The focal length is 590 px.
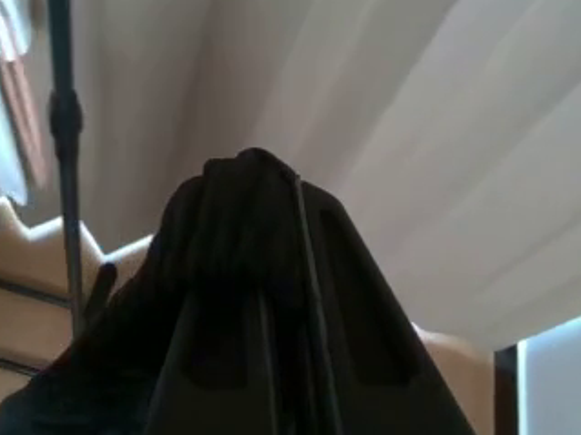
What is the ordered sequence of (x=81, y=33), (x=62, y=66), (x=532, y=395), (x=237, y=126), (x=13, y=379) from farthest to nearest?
(x=532, y=395)
(x=13, y=379)
(x=237, y=126)
(x=81, y=33)
(x=62, y=66)

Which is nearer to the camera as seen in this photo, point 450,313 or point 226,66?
point 226,66

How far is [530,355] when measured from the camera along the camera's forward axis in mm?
1434

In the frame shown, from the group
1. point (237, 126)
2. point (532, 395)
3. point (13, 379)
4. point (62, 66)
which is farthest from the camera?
point (532, 395)

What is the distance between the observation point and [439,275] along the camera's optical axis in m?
1.260

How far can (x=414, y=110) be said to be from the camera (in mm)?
839

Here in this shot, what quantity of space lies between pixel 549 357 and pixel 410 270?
15.77 inches

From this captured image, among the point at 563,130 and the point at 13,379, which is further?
the point at 13,379

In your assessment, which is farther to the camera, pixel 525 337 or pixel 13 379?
pixel 525 337

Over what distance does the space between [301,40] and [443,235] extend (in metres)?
0.513

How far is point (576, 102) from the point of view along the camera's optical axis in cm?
77.5

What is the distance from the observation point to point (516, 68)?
74.3 centimetres

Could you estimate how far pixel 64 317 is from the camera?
1260mm

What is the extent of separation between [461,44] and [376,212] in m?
0.415

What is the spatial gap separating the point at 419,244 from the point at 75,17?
740mm

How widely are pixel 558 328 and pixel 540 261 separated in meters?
0.307

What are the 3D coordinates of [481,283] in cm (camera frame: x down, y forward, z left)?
(13.4, 124.9, -38.7)

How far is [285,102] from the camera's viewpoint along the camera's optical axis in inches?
34.54

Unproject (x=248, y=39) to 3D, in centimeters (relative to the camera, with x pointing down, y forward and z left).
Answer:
(-23.6, 78.5, 5.6)

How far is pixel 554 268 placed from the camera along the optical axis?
1150 mm

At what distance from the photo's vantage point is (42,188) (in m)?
1.153

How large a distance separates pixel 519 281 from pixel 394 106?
0.561 metres

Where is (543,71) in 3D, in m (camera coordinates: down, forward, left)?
(-0.174, 0.742, -0.301)
